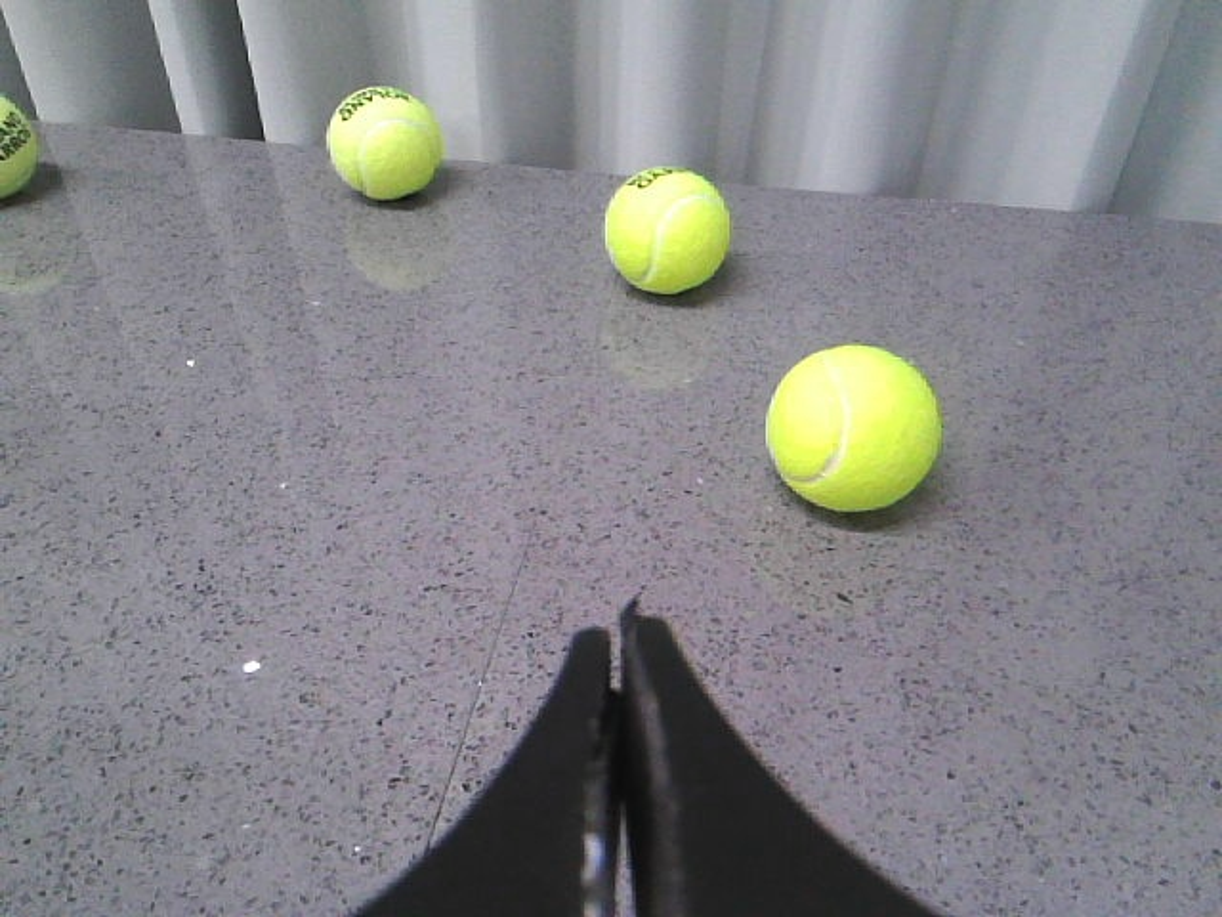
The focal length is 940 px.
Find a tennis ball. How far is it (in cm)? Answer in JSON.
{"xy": [854, 421], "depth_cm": 35.3}
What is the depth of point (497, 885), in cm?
6.4
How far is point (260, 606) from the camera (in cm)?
34.4
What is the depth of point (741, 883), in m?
0.064
